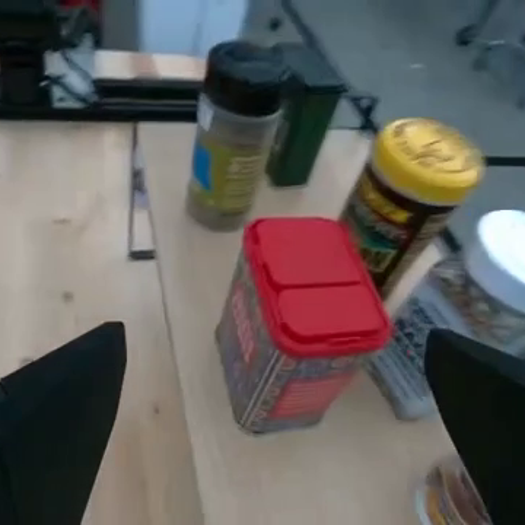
**To move the white-lidded jar at <495, 292> to the centre of the picture, should it be slid right or left?**
left

**Relative to the white-lidded jar at <495, 292>, is a leftward gripper move in the camera view a move away from or toward it?**
away from

